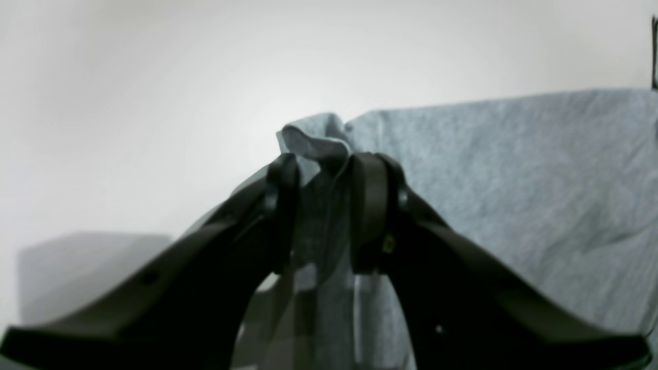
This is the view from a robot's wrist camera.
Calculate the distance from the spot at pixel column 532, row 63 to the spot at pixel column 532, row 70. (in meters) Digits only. 0.004
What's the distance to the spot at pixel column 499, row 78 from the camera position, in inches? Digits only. 6.6
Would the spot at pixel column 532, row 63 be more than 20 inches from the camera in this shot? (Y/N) N
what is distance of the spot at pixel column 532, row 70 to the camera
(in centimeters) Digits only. 17.6
